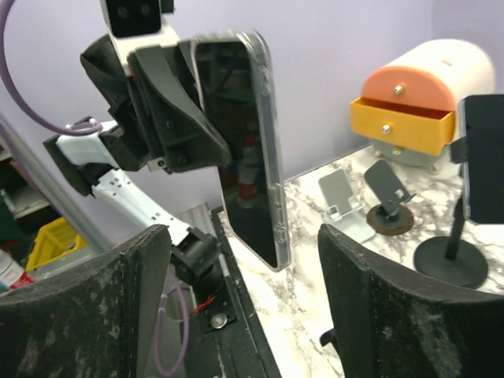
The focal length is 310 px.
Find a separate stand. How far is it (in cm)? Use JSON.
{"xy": [389, 216], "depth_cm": 64.5}
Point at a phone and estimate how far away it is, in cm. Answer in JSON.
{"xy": [231, 62], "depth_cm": 15.8}
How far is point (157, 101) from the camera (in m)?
0.24
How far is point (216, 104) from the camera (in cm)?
18.9
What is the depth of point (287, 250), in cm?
19.3
